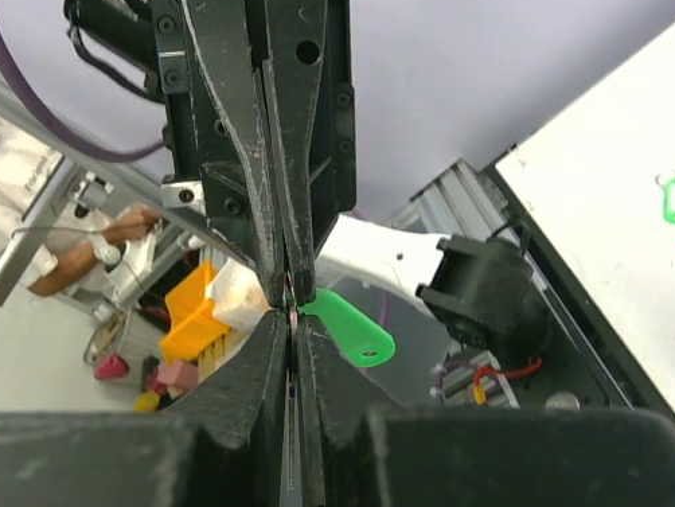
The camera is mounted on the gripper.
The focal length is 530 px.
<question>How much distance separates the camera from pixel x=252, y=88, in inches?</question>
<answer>~6.4 inches</answer>
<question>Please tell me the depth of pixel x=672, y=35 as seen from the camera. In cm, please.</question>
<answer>~60.9 centimeters</answer>
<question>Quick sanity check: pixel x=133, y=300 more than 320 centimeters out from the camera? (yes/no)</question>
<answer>no</answer>
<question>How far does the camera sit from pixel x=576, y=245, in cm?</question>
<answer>~55.4 centimeters</answer>
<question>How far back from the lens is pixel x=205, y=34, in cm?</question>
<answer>~16.5 centimeters</answer>
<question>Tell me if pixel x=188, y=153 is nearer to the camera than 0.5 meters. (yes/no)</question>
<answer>yes</answer>
